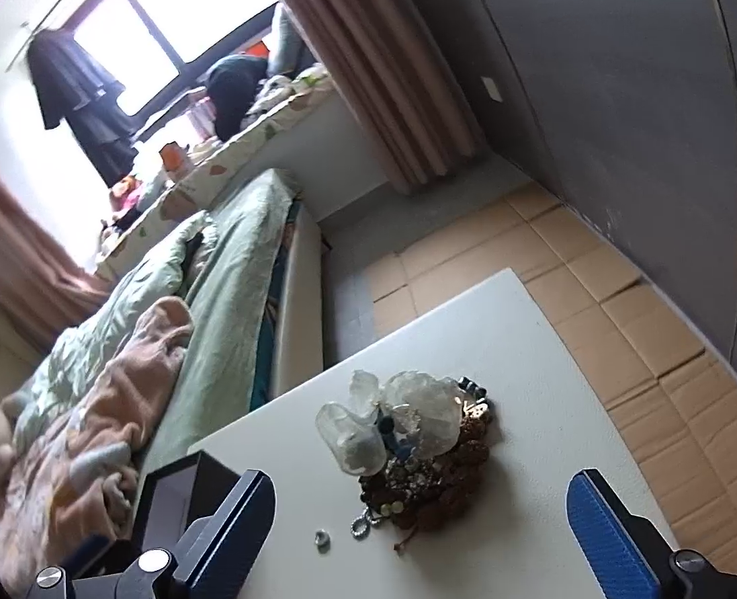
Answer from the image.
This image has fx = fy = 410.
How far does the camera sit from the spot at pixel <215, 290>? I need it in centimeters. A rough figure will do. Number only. 85
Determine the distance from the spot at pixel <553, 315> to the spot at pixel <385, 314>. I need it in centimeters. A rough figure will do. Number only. 52
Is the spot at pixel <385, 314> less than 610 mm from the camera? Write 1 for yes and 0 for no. 0
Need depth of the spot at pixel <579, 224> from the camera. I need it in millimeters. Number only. 1059
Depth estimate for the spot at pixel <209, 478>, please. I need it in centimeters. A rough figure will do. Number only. 33
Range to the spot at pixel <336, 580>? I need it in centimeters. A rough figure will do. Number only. 24
